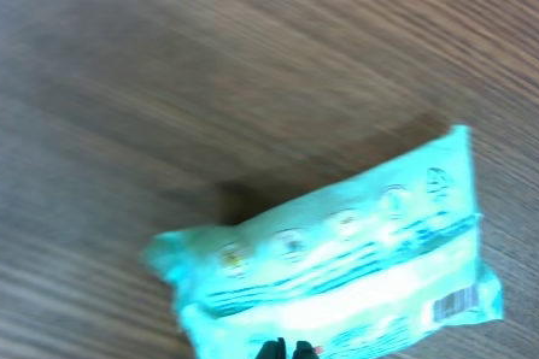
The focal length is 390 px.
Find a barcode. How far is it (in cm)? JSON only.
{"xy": [458, 301], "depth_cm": 14.4}
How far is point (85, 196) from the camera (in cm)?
15.1
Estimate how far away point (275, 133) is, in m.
0.15
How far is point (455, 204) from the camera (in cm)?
13.4
